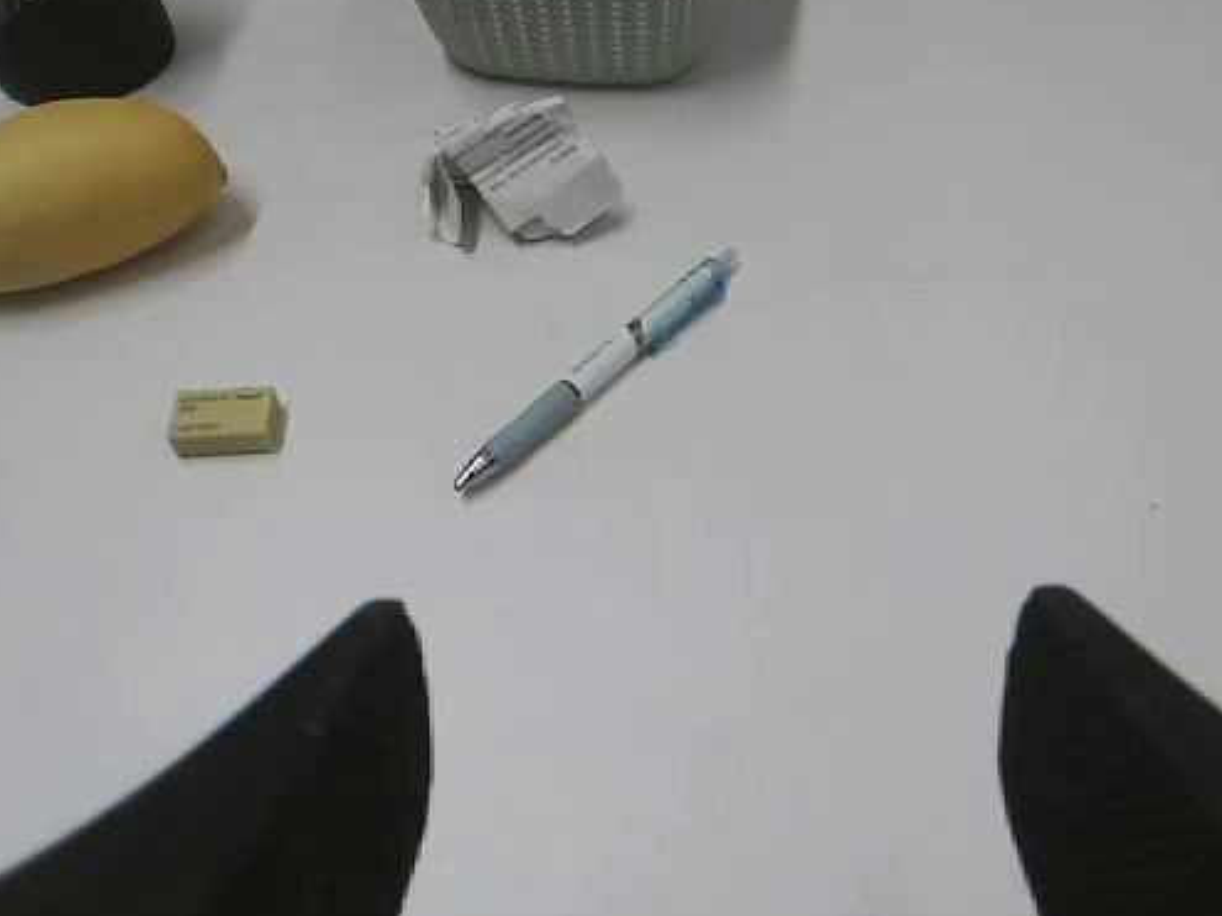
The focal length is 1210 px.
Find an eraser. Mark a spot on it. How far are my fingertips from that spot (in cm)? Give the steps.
Where the fingertips would meet: pixel (724, 689), depth ≈ 12.1 cm
Eraser: pixel (213, 423), depth ≈ 40.3 cm
Ahead = object depth − fingertip depth = 40.3 − 12.1 = 28.2 cm
Right of the fingertips ≈ -17.2 cm
Down from the fingertips ≈ -2.9 cm
Total distance = √(ahead² + right² + down²) = √(28.2² + (-17.2)² + (-2.9)²) = 33.2 cm
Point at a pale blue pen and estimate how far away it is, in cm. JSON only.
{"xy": [699, 292], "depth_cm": 45.0}
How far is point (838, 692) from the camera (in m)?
0.360
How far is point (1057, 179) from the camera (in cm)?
50.5
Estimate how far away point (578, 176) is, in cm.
46.3
